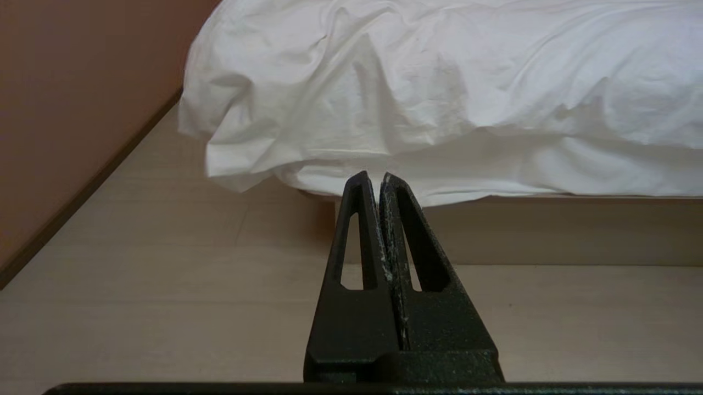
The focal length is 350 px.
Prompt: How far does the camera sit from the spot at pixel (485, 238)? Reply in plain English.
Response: I'd say 94.4 centimetres.

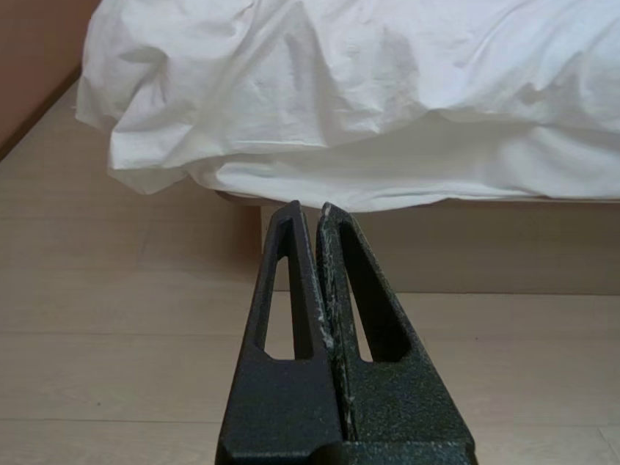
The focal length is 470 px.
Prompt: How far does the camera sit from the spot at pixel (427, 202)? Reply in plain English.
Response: I'd say 83.1 centimetres.

